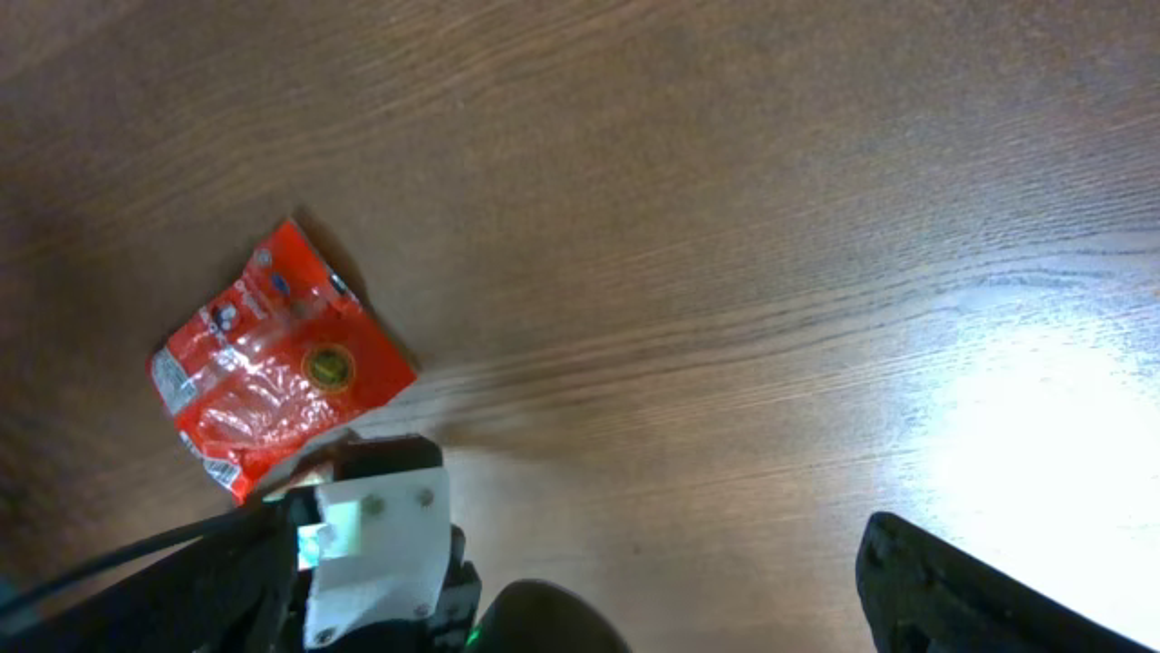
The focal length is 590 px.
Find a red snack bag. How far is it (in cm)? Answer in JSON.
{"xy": [280, 363], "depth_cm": 34.3}
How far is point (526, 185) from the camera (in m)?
0.302
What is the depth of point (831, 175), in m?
0.273
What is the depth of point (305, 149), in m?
0.317
